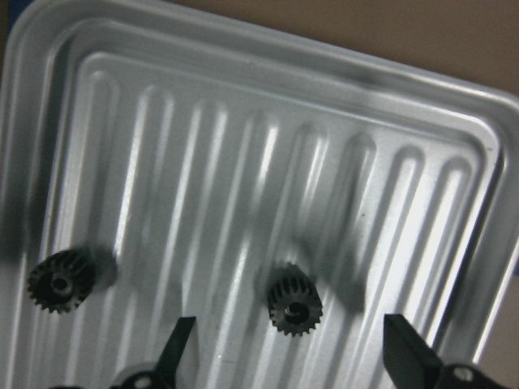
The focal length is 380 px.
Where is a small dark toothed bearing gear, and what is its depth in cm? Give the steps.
Location: (62, 279)
Opposite edges: (47, 258), (80, 304)
Apparent size = sqrt((80 - 47)**2 + (304 - 258)**2) = 57 px
Real size ~ 2.1 cm
Distance from the camera = focal length * real size / apparent size = 380 * 2.1 / 57 = 14.0 cm
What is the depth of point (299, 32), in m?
0.140
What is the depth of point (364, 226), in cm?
15.3
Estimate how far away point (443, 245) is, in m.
0.157
